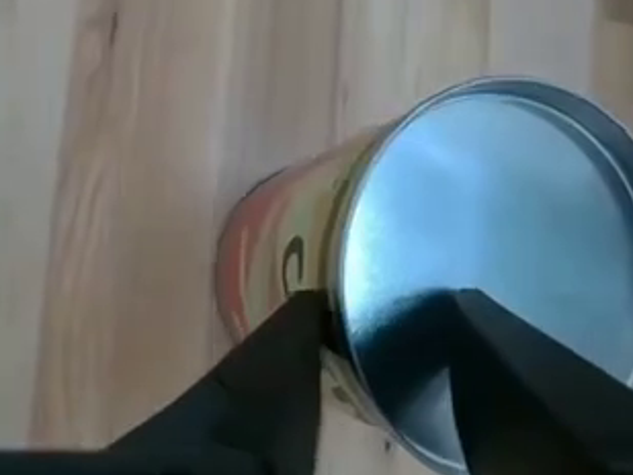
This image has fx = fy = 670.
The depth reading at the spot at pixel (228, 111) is 190 mm.
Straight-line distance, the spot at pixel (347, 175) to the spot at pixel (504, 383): 41 mm.
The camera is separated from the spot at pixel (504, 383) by 79 mm.
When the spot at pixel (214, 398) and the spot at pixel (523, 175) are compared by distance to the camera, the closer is the spot at pixel (214, 398).
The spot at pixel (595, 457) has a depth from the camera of 59 mm.
